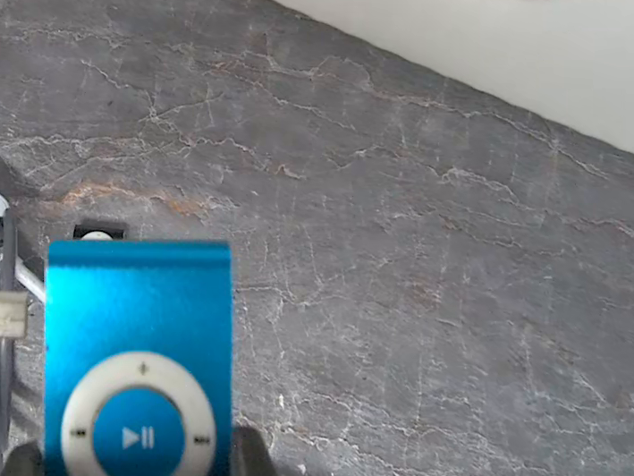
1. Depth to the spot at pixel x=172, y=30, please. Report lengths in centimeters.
36.3 cm.
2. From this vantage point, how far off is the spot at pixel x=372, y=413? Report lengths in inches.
13.5 in.
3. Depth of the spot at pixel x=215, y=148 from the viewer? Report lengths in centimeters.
35.2 cm.
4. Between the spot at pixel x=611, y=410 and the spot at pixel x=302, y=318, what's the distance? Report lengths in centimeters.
15.5 cm.
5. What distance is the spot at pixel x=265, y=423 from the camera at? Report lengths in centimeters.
32.5 cm.
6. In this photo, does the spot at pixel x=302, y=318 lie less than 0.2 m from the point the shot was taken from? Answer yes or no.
No.
